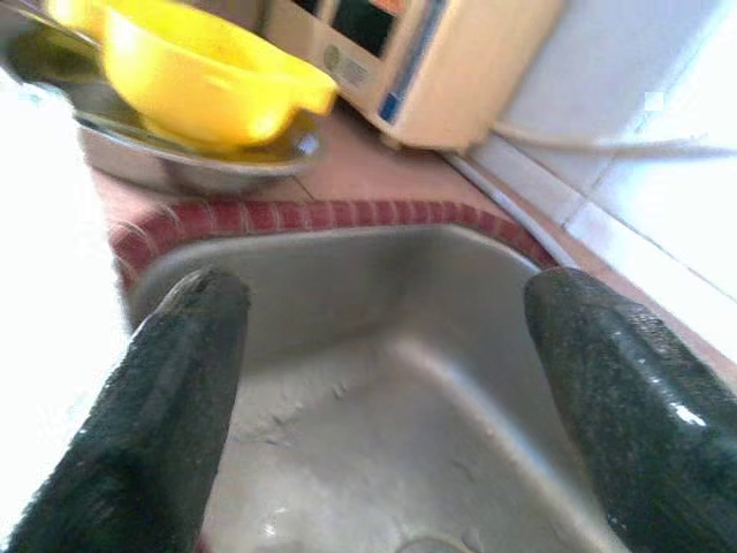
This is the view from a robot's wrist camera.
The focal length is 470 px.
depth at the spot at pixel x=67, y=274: 4.5 inches
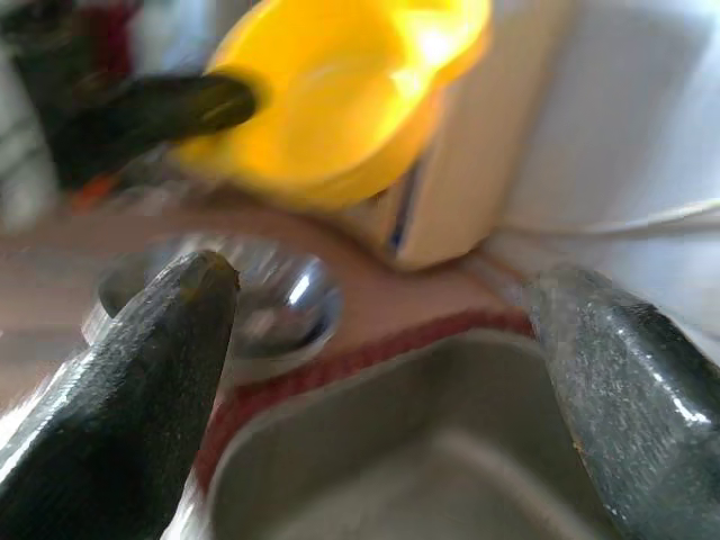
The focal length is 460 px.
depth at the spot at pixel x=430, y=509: 15.8 inches
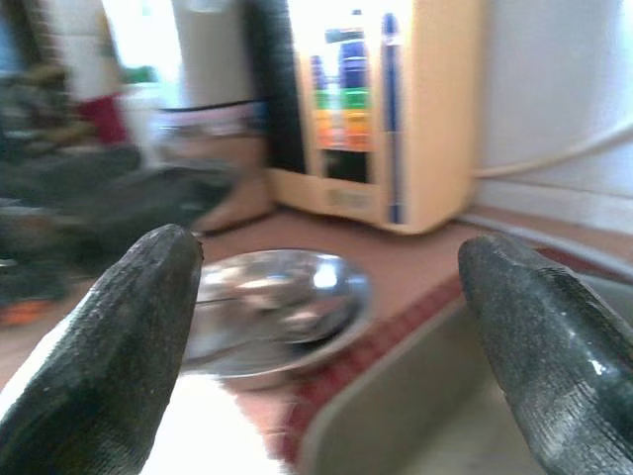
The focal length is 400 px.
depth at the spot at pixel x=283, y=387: 9.3 inches
